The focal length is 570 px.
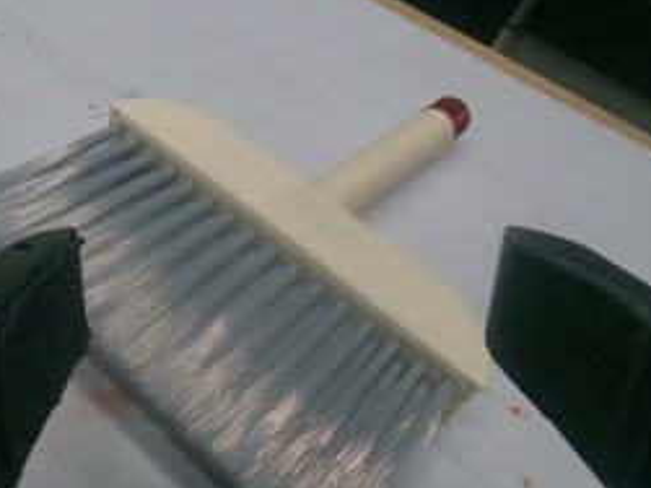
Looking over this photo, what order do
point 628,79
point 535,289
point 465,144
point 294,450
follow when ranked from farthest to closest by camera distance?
point 628,79
point 465,144
point 294,450
point 535,289

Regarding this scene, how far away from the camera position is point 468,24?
1742mm

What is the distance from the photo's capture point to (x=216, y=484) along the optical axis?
0.141 metres

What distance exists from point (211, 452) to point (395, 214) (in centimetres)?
14.8

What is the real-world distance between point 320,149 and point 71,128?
4.52 inches

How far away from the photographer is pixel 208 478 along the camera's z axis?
14.3cm

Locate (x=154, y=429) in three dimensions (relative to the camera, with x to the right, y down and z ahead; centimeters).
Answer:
(-4.6, 5.0, 14.7)

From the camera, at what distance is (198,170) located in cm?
19.3

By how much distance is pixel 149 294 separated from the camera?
0.533 feet

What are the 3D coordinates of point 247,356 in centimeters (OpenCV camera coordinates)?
(-2.2, 3.2, 15.9)

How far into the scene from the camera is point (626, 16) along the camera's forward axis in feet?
4.901

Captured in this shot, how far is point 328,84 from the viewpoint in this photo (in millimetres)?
325

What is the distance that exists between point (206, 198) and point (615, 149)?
31.5cm

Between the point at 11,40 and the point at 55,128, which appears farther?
the point at 11,40

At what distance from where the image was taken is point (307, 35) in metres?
0.364

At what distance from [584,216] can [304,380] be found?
219mm

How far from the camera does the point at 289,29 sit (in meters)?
0.361

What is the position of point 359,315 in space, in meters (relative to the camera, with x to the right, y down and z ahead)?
(0.010, 0.023, 0.181)

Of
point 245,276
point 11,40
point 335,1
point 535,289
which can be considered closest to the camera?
point 535,289

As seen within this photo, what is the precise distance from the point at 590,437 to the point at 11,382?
0.079 metres

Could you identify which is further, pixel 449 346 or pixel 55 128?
pixel 55 128

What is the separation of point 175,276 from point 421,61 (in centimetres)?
28.7

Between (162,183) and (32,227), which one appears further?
(162,183)
